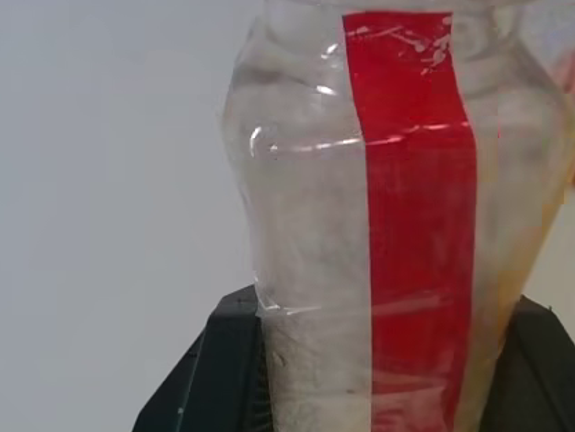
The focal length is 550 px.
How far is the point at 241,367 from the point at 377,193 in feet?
0.091

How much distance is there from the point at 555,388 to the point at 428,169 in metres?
0.031

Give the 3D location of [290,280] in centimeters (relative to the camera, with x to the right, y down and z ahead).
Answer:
(0.0, 0.9, 7.1)

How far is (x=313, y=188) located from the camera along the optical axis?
0.066 meters

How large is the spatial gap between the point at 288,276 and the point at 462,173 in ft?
0.083

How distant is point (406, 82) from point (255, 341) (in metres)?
0.039

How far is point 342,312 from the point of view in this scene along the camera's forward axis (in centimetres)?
7.0

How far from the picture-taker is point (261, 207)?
0.070m

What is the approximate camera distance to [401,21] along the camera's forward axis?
2.53 inches

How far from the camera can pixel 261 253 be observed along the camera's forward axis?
7.3 centimetres

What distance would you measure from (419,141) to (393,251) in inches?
0.53

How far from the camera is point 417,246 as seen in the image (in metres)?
0.064

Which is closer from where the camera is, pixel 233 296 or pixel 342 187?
pixel 342 187

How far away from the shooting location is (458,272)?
65 mm

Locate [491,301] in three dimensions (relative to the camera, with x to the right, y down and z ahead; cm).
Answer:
(2.6, 1.1, 6.8)

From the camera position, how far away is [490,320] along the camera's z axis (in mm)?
70

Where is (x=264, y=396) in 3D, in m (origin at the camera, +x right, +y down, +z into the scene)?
(-0.003, 0.025, 0.074)

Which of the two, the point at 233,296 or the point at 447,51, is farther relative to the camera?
the point at 233,296

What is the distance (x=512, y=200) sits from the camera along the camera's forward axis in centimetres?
6.3
